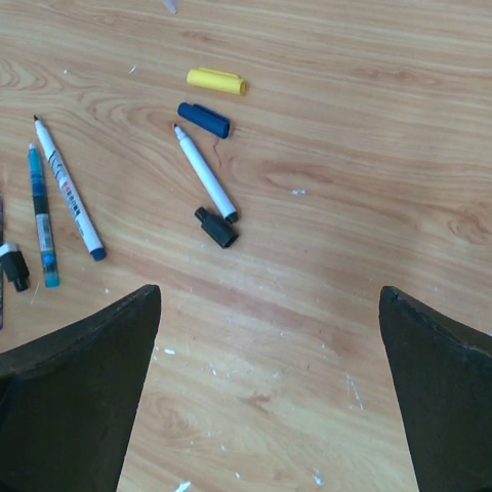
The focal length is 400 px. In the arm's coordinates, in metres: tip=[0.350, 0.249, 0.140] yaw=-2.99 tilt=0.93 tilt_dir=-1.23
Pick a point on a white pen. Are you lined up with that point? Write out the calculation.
White pen: pixel (228, 210)
Where the gripper would land if lowered straight down: (308, 279)
Error right in the picture ≈ -0.054 m
Error up in the picture ≈ 0.048 m
Picture right, in the arm's axes = (cos(yaw), sin(yaw)) = (cos(-2.99), sin(-2.99)) = (-0.989, -0.151)
Picture up, in the arm's axes = (-sin(yaw), cos(yaw)) = (0.151, -0.989)
Move = error right * picture right + error up * picture up = -0.054 * (-0.989, -0.151) + 0.048 * (0.151, -0.989) = (0.061, -0.039) m
New position = tip + move = (0.350, 0.249) + (0.061, -0.039) = (0.411, 0.210) m
Length of the move = sqrt(0.061^2 + (-0.039)^2) = 0.072 m
Lined up (within 0.02 m)? 0.072 >= 0.02, so no
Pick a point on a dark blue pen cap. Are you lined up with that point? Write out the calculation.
Dark blue pen cap: pixel (216, 123)
Where the gripper would land if lowered straight down: (308, 279)
Error right in the picture ≈ -0.062 m
Error up in the picture ≈ 0.109 m
Picture right, in the arm's axes = (cos(yaw), sin(yaw)) = (cos(-2.99), sin(-2.99)) = (-0.989, -0.151)
Picture up, in the arm's axes = (-sin(yaw), cos(yaw)) = (0.151, -0.989)
Move = error right * picture right + error up * picture up = -0.062 * (-0.989, -0.151) + 0.109 * (0.151, -0.989) = (0.078, -0.098) m
New position = tip + move = (0.350, 0.249) + (0.078, -0.098) = (0.428, 0.151) m
Length of the move = sqrt(0.078^2 + (-0.098)^2) = 0.125 m
Lined up (within 0.02 m)? 0.125 >= 0.02, so no
